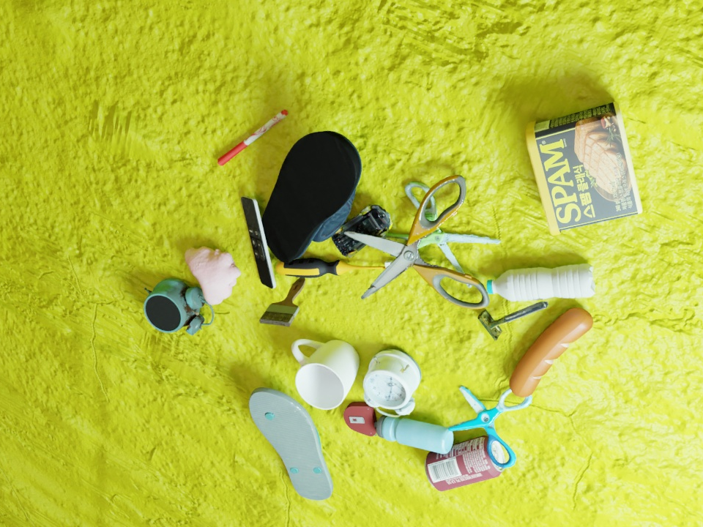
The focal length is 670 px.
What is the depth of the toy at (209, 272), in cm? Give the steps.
Opposite edges: (192, 248), (220, 303)
Physical size across the view: about 10.0 cm
Size in the image = sqrt((220 - 192)^2 + (303 - 248)^2) = 62 px
Depth = focal length * physical size / size in the image = 670 * 10.0 / 62 = 108.1 cm
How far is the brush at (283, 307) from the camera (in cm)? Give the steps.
Opposite edges: (304, 278), (273, 324)
Physical size across the view: about 8.2 cm
Size in the image = sqrt((304 - 273)^2 + (324 - 278)^2) = 55 px
Depth = focal length * physical size / size in the image = 670 * 8.2 / 55 = 99.9 cm
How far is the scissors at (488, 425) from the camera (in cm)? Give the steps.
Opposite edges: (510, 388), (491, 460)
Physical size across the view: about 11.0 cm
Size in the image = sqrt((510 - 491)^2 + (460 - 388)^2) = 74 px
Depth = focal length * physical size / size in the image = 670 * 11.0 / 74 = 99.6 cm
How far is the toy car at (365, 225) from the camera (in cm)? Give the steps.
Opposite edges: (337, 248), (388, 212)
Physical size across the view: about 8.9 cm
Size in the image = sqrt((388 - 337)^2 + (248 - 212)^2) = 62 px
Depth = focal length * physical size / size in the image = 670 * 8.9 / 62 = 96.2 cm
